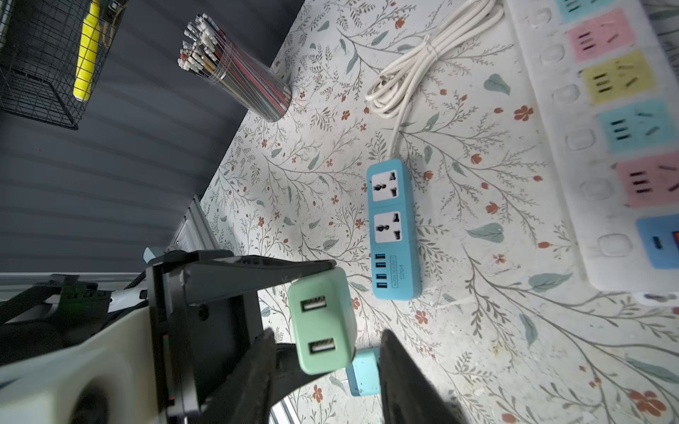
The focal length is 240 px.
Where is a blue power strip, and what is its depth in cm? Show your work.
Pixel: (394, 261)
Edges: (385, 161), (398, 299)
Size in the image = sqrt((398 - 385)^2 + (299 - 161)^2) = 139 px
Physical size: about 15.7 cm
Depth = focal length * physical size / size in the image = 240 * 15.7 / 139 = 27.1 cm
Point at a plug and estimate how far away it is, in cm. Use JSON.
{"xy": [319, 298], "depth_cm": 11.5}
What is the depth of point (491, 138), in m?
0.267
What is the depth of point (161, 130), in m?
0.540
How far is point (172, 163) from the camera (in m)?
0.592
